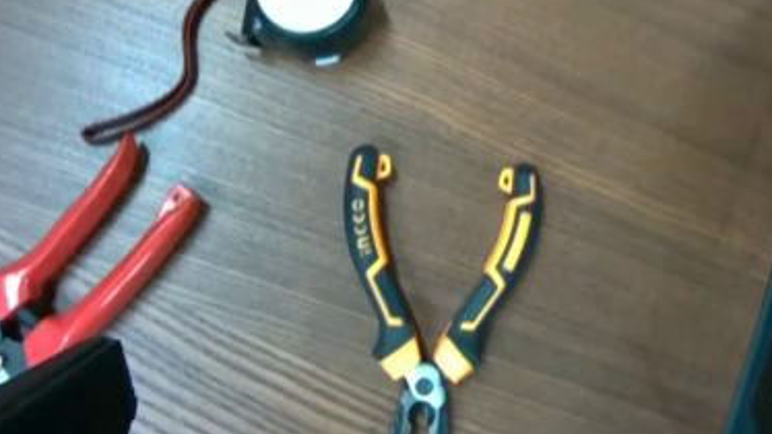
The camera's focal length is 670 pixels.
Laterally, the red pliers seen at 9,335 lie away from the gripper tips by 18.3 cm to the left.
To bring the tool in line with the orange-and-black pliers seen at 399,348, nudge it left.
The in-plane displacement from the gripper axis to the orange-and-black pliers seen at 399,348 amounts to 2.1 cm to the left and 13.9 cm down.
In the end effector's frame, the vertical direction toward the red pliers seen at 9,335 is down.
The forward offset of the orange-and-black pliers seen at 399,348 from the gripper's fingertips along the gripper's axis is 14.8 cm.
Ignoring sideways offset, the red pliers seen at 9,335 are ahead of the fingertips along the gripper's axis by 14.0 cm.
